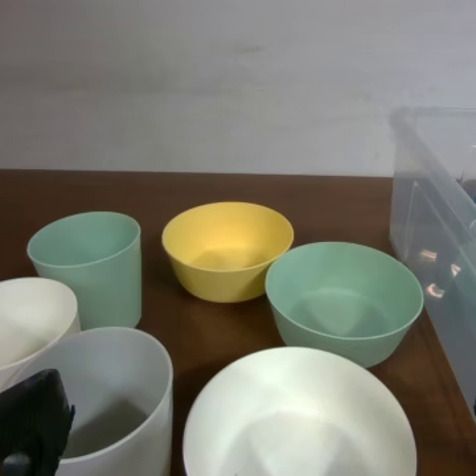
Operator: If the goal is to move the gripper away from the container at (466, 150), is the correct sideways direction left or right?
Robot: left
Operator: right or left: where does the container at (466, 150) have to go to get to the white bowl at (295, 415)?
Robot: left
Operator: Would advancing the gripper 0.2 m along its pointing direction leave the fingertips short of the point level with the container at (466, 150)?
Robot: yes
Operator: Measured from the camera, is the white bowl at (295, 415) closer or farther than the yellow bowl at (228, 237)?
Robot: closer
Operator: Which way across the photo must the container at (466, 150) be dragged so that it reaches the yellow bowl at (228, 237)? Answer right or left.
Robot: left
